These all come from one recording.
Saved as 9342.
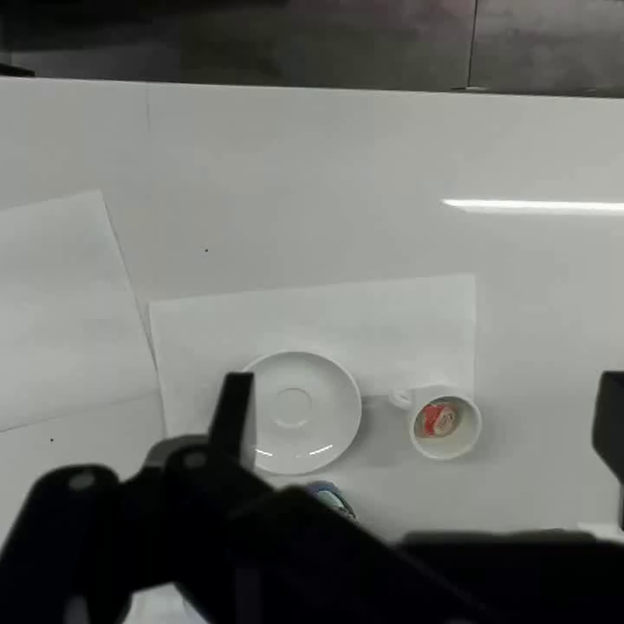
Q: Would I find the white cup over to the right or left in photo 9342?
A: right
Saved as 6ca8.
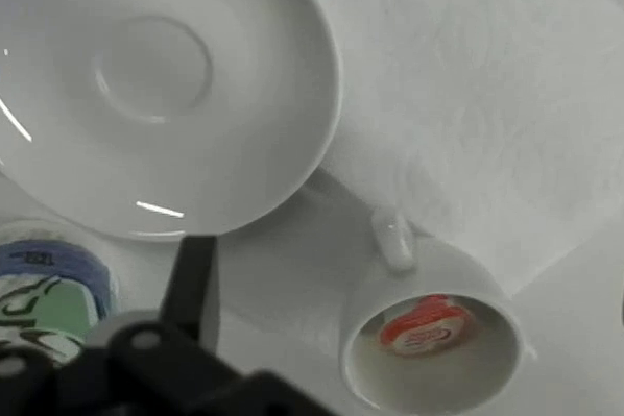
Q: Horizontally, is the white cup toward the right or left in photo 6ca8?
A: right
